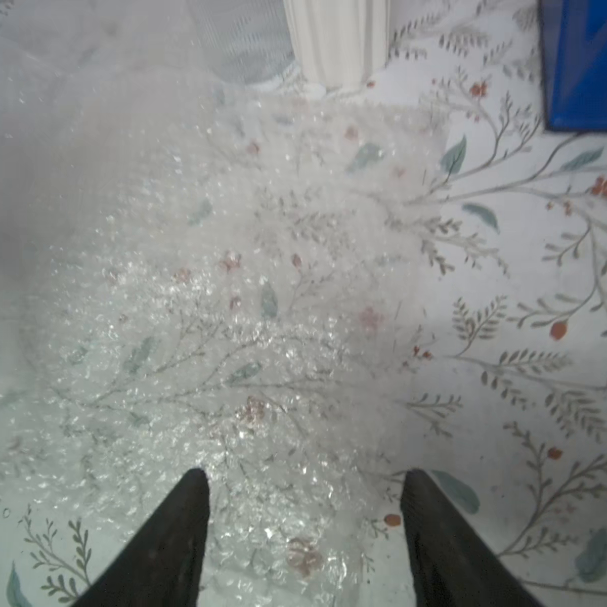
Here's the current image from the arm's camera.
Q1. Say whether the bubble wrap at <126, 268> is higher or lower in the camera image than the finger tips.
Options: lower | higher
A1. higher

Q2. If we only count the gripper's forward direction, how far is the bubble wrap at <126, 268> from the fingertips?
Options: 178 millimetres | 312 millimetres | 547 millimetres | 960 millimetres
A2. 178 millimetres

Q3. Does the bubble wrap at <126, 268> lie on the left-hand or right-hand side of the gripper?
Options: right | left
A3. left

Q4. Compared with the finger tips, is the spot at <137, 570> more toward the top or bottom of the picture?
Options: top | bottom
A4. bottom

